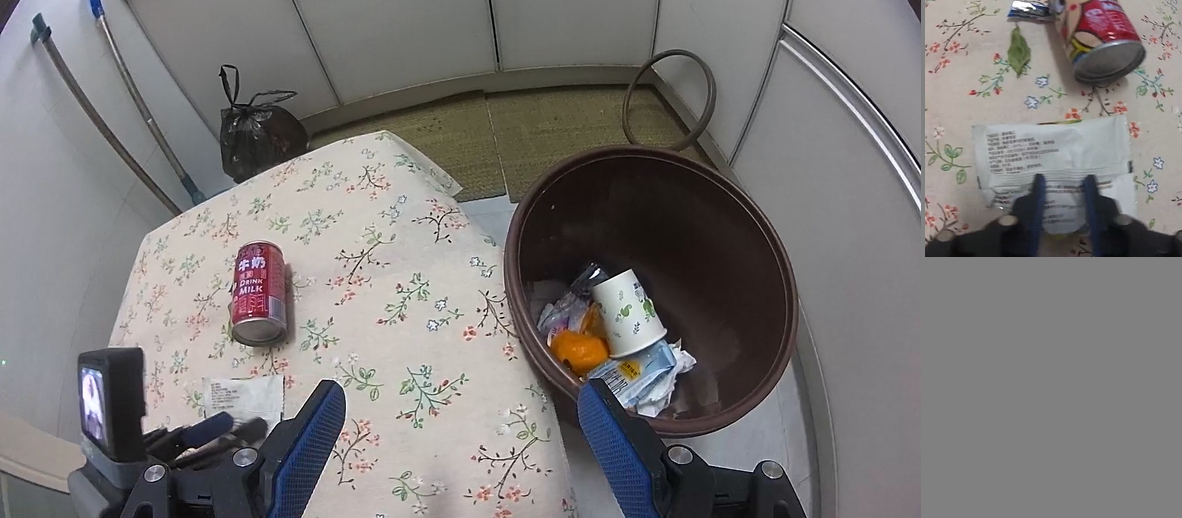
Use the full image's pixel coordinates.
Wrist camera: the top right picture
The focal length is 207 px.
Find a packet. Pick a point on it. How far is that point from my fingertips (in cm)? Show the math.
Where the fingertips would meet: pixel (1064, 184), depth ≈ 13.1 cm
Packet: pixel (1051, 153), depth ≈ 12.8 cm
Ahead = object depth - fingertip depth = 12.8 - 13.1 = -0.3 cm
Right of the fingertips ≈ -0.8 cm
Down from the fingertips ≈ -2.0 cm
Distance = √(ahead² + right² + down²) = √((-0.3)² + (-0.8)² + (-2.0)²) = 2.2 cm
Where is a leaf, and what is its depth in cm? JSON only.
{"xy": [1018, 51], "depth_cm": 15.0}
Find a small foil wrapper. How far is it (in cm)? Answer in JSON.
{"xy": [1028, 9], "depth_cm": 15.8}
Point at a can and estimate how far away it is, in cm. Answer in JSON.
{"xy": [1094, 26], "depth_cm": 10.8}
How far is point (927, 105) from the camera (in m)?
0.130
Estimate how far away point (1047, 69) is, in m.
0.149
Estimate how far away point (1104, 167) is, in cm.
12.7
